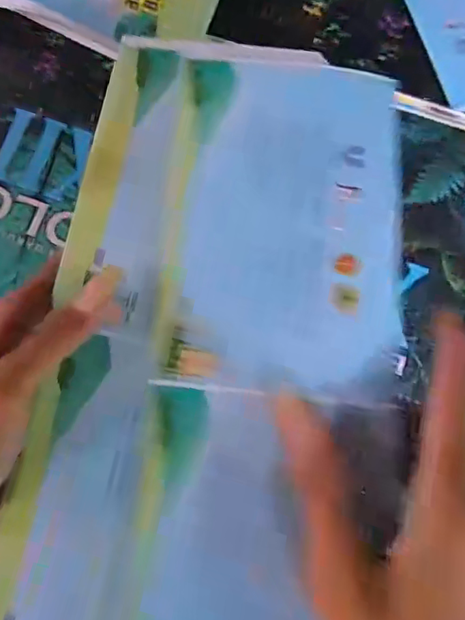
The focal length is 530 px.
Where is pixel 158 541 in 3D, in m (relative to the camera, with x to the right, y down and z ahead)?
(-0.031, 0.093, 0.236)

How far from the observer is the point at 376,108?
0.251 metres

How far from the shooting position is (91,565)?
234 mm

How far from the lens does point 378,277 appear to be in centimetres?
24.6

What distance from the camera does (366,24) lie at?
1.226ft

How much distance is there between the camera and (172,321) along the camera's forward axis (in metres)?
0.242

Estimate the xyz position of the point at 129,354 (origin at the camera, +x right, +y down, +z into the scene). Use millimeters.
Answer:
(-46, 19, 239)

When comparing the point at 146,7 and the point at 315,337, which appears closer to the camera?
the point at 315,337

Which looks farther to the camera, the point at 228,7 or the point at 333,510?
the point at 228,7

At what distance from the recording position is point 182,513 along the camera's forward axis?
237 millimetres

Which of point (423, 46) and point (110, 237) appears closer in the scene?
point (110, 237)

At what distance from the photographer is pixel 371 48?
372 millimetres

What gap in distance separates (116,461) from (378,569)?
108mm

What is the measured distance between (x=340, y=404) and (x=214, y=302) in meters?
0.067

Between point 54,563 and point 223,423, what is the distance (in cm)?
8.9

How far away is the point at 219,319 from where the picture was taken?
0.794 feet

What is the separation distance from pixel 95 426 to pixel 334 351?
10.7cm

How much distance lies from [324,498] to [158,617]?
0.081m

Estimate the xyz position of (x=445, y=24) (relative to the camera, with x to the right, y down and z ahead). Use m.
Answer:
(0.151, -0.201, 0.366)

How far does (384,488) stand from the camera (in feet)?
0.747

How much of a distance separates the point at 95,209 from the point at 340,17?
0.254 metres
